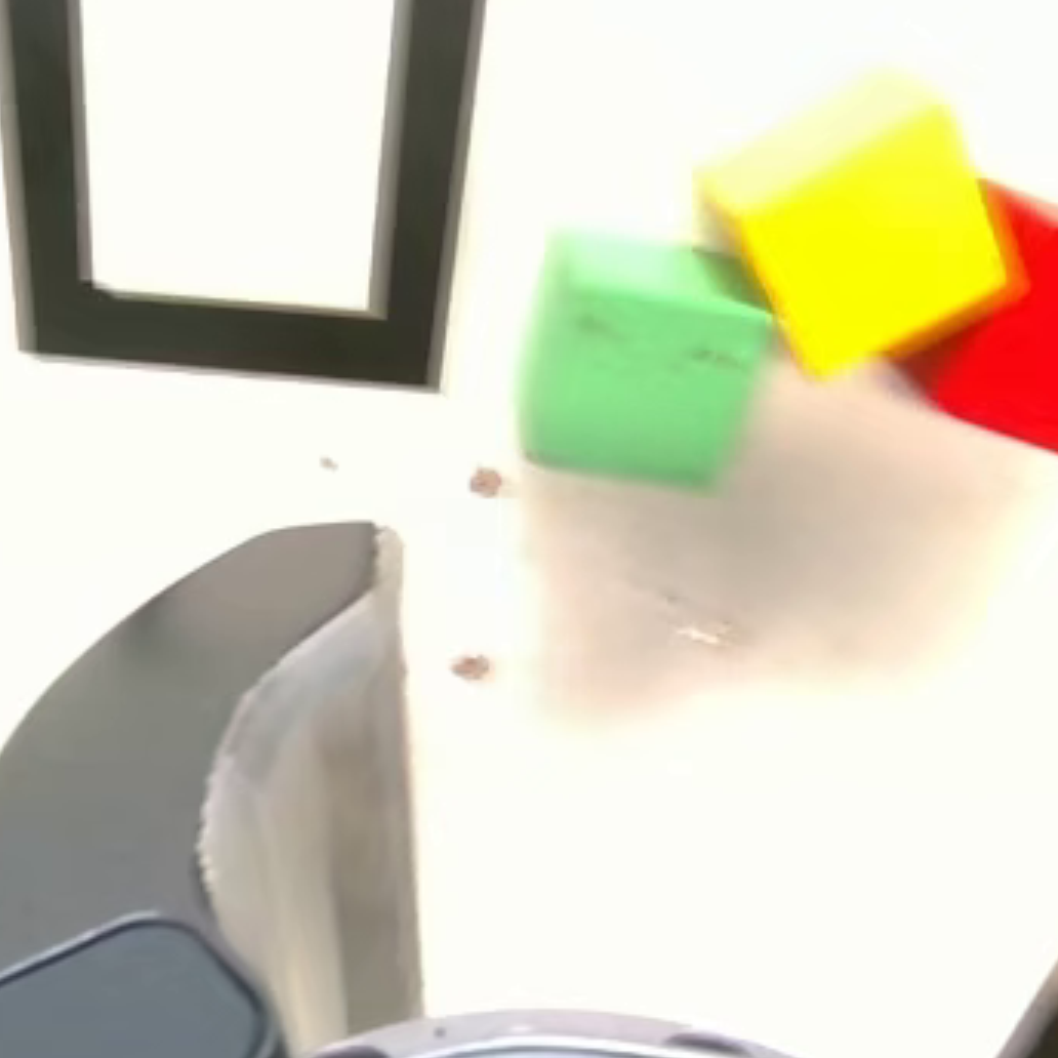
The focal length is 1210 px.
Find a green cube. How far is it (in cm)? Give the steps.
Position in the image: (653, 336)
Edge pixels: (621, 478), (668, 245)
Size in the image = √((668 - 621)² + (478 - 245)²) = 238 px
Actual size ≈ 5.0 cm
Distance from the camera = focal length × actual size / size in the image = 1210 × 5.0 / 238 = 25.4 cm
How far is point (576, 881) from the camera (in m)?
0.37
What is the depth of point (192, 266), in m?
0.27
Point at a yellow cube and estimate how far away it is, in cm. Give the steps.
Position in the image: (859, 216)
Edge pixels: (804, 116), (931, 337)
Size in the image = √((931 - 804)² + (337 - 116)²) = 255 px
Actual size ≈ 5.0 cm
Distance from the camera = focal length × actual size / size in the image = 1210 × 5.0 / 255 = 23.7 cm
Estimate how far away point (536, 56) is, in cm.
24.1
